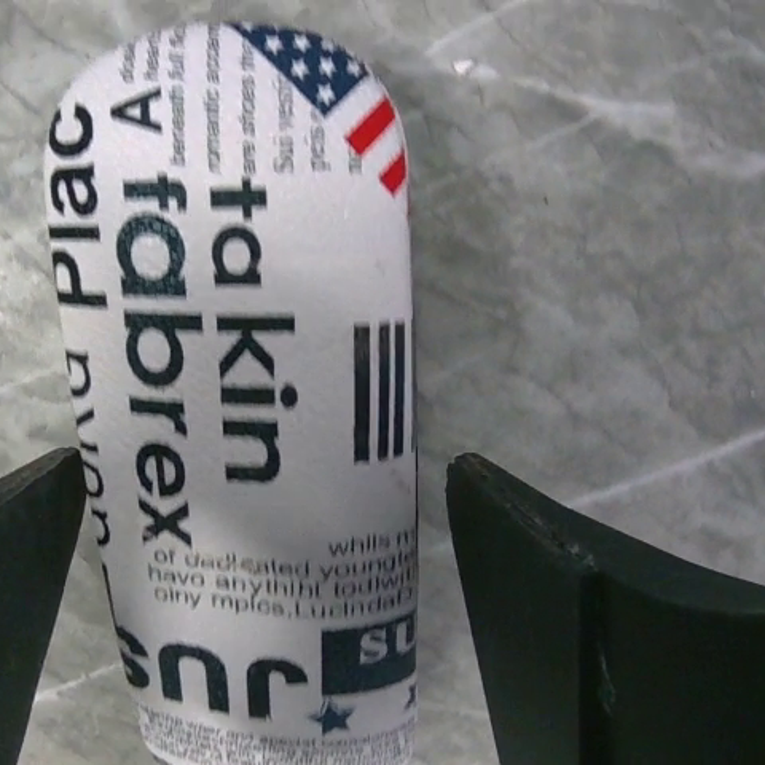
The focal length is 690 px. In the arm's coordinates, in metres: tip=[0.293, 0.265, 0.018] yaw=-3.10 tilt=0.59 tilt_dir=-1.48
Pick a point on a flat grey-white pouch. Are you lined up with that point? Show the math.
Flat grey-white pouch: pixel (243, 367)
Spot straight below the gripper: (266, 466)
Error right in the image ≈ -0.001 m
Error up in the image ≈ 0.030 m
Image right, in the arm's axes = (cos(yaw), sin(yaw)) = (cos(-3.10), sin(-3.10)) = (-0.999, -0.042)
Image up, in the arm's axes = (-sin(yaw), cos(yaw)) = (0.042, -0.999)
Move = error right × image right + error up × image up = -0.001 × (-0.999, -0.042) + 0.030 × (0.042, -0.999) = (0.002, -0.030) m
New position = tip + move = (0.293, 0.265) + (0.002, -0.030) = (0.295, 0.235) m
Length of the move = √(0.002² + (-0.030)²) = 0.030 m
Lined up (within 0.02 m)? 0.030 ≥ 0.02, so no
